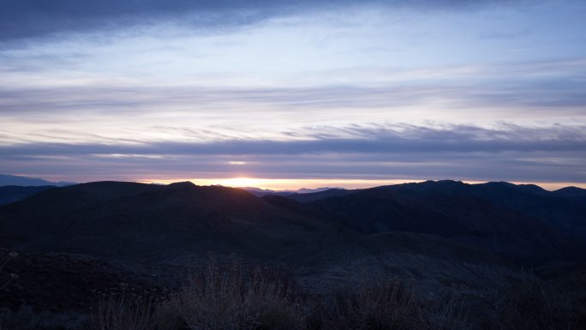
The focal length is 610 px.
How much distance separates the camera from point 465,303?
13000mm

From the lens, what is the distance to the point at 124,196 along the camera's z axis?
49.3m

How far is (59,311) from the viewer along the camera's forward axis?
14172mm

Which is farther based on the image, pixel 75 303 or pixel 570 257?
pixel 570 257

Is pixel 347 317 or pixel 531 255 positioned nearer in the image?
pixel 347 317

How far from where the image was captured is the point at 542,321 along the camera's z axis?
927 cm

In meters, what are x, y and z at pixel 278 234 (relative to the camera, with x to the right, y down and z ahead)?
(-1.03, 4.75, 41.50)

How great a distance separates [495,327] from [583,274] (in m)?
19.6

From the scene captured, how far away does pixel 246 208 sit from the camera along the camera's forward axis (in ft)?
157

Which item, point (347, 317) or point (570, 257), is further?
point (570, 257)

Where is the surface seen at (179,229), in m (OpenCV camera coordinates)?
(-7.13, 4.04, 38.06)

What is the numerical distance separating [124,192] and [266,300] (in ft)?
151

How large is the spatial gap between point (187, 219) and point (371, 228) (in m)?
39.5

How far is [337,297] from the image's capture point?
10.7 metres

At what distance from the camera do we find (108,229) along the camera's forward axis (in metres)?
39.0

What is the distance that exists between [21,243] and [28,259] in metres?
21.2

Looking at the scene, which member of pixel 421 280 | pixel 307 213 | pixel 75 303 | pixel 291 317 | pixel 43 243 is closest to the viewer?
pixel 291 317

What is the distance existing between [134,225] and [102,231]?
1987mm

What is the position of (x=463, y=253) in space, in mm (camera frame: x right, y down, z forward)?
(11670, 6025, 41375)

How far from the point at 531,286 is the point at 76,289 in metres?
12.2

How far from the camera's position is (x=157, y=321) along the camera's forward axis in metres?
8.90

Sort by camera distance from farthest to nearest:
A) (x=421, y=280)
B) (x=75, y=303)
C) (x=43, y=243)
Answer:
(x=43, y=243) → (x=421, y=280) → (x=75, y=303)

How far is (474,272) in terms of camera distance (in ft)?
127
